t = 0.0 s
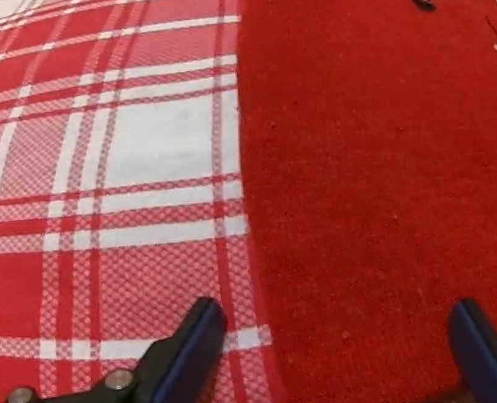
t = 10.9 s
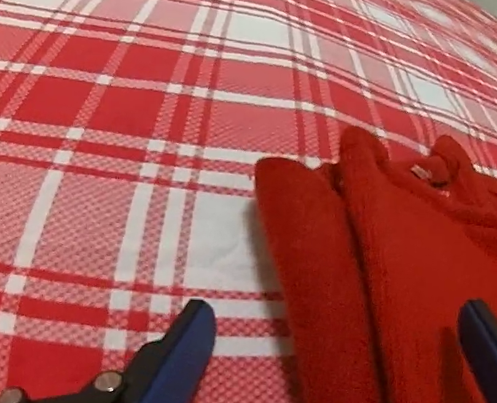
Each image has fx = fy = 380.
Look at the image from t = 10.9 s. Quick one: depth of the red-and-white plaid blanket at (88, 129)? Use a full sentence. Judging by eye, the red-and-white plaid blanket at (88, 129) is 16.1 centimeters from the camera.
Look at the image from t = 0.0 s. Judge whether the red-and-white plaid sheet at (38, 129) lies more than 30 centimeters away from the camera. nope
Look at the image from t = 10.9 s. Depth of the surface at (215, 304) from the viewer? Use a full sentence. The camera sees the surface at (215, 304) at a depth of 13.2 centimeters.
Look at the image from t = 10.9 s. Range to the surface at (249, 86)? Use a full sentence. Judging by eye, the surface at (249, 86) is 21.3 centimeters from the camera.
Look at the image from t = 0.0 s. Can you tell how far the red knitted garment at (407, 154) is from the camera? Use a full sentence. The depth at the red knitted garment at (407, 154) is 13.6 centimeters.
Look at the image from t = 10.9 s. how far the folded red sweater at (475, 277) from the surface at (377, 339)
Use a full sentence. The surface at (377, 339) lies at a distance from the folded red sweater at (475, 277) of about 7.8 centimeters.
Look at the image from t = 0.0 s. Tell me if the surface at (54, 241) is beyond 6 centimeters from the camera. yep
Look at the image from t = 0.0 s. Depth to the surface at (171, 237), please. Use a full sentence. The camera sees the surface at (171, 237) at a depth of 13.1 centimeters.
